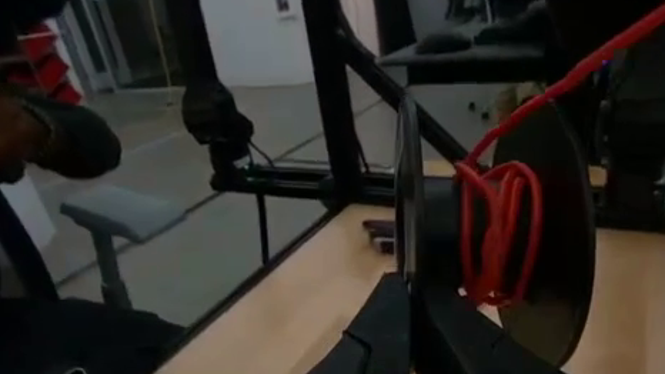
How do the point at (330,191) and the point at (428,2) compare, which is closer to the camera? Answer in a sentence.
The point at (330,191) sits closer.
What's the spatial distance between the point at (428,2) and the point at (151,57)? Use inches. Tell me briefly.
122.8 inches
The point at (331,180) closer than the point at (435,336)? Answer yes or no.
no
Report the depth value at the point at (151,57). Use inches. Answer in a sentence.
It's about 210.1 inches away.
I want to know how far the point at (330,191) is from the point at (435,336). Use inches. Tell me briefly.
Best guess: 23.7 inches.
